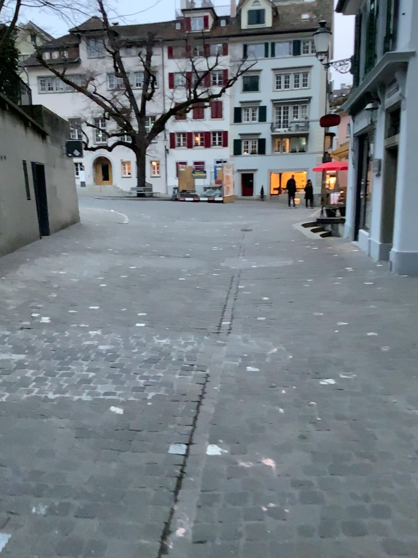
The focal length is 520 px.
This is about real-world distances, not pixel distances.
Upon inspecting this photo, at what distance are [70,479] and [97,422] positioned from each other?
22.8 inches

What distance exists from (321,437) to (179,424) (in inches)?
31.0

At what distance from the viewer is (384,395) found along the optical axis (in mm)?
3165

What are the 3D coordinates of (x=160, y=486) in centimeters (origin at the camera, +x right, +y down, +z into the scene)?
(-22, 94, 234)

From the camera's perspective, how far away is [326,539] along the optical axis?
1.93 meters

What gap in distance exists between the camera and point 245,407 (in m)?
3.13

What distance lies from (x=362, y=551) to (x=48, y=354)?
9.62 ft

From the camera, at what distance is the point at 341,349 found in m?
4.11

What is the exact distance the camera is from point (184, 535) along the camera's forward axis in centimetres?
201

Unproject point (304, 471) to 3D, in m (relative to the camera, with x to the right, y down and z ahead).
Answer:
(0.44, 0.90, 2.40)

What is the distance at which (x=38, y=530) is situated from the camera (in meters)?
2.01

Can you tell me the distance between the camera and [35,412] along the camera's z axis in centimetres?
305

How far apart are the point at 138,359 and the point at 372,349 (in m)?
1.83

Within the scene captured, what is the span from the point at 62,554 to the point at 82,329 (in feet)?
9.90

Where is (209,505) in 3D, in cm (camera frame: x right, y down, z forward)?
(0, 97, 219)

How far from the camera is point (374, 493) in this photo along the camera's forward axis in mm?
2191

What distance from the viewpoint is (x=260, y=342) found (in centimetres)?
442
